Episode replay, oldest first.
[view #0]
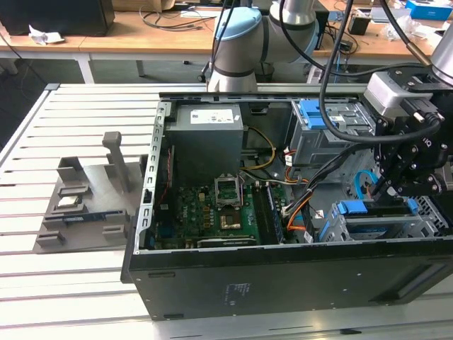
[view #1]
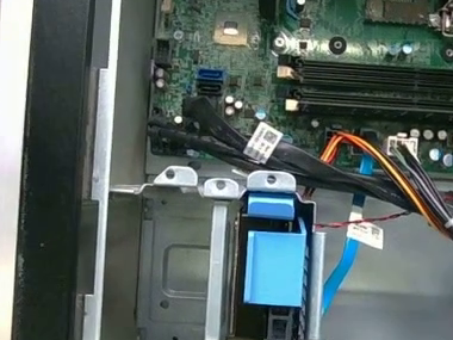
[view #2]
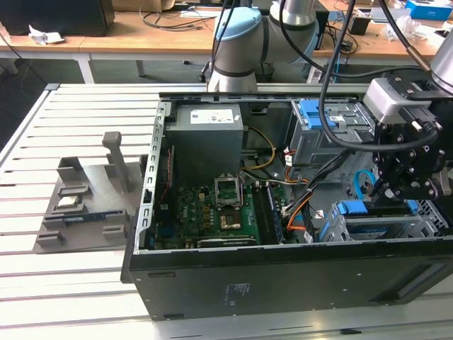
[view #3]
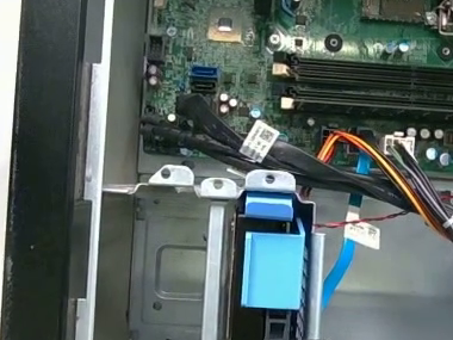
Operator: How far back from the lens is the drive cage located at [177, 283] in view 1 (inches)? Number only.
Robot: 12.8
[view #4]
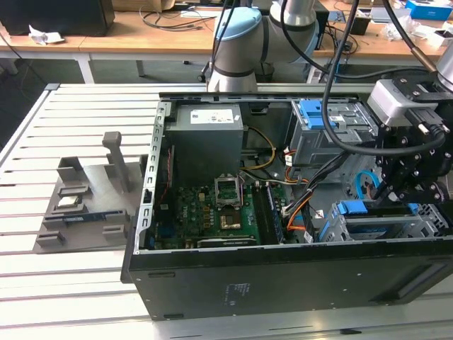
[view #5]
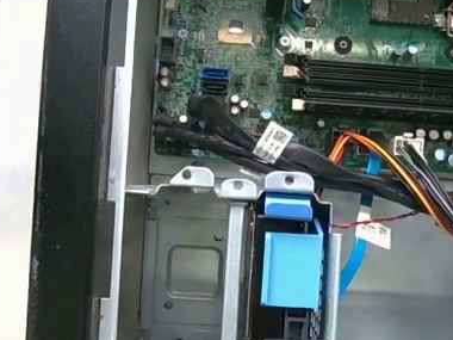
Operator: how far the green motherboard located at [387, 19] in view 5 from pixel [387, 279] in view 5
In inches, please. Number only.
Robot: 6.9
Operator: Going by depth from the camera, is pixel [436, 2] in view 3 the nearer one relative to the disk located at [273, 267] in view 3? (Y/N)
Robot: N
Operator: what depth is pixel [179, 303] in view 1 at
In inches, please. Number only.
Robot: 12.7
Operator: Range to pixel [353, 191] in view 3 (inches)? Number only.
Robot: 9.9
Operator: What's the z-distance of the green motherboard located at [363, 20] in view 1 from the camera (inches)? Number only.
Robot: 12.1
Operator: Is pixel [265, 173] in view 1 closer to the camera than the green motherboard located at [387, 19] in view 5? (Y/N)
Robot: Y
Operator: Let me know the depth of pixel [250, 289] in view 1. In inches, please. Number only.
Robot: 6.7
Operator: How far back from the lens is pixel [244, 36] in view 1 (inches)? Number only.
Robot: 12.3
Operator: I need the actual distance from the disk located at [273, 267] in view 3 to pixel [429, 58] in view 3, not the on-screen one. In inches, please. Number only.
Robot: 8.3
